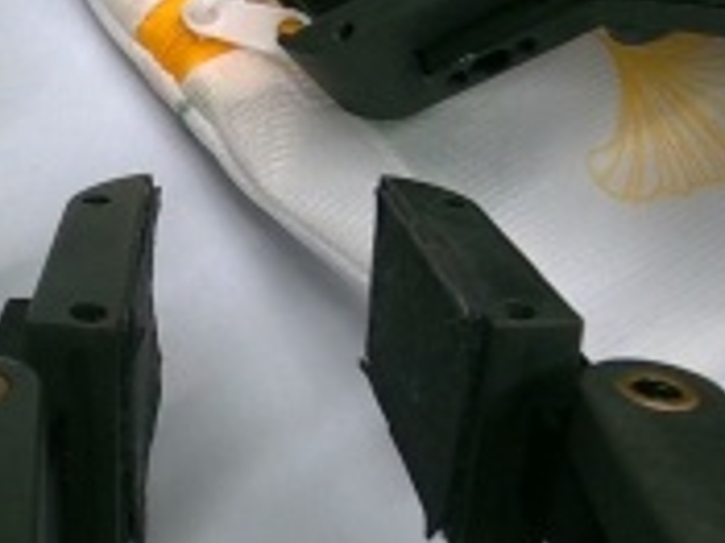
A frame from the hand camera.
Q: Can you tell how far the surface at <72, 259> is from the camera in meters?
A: 0.075 meters
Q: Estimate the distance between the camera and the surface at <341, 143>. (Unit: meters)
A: 0.144 meters
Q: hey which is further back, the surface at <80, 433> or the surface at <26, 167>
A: The surface at <26, 167>
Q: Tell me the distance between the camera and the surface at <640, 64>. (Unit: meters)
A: 0.173 meters
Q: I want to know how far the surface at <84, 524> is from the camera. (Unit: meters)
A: 0.069 meters
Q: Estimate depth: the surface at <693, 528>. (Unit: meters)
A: 0.062 meters
